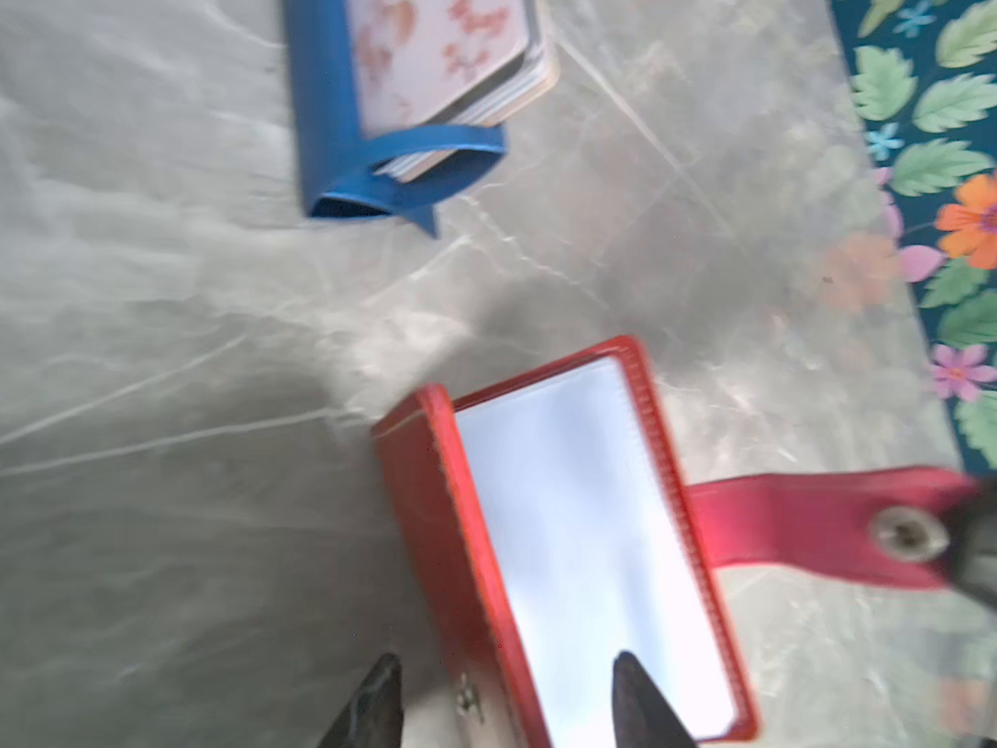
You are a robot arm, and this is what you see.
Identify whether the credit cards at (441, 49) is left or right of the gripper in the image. Left
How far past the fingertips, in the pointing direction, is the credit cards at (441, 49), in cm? Approximately 8.2 centimeters
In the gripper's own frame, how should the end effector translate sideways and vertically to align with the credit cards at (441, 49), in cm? Left 2.0 centimeters, up 11.1 centimeters
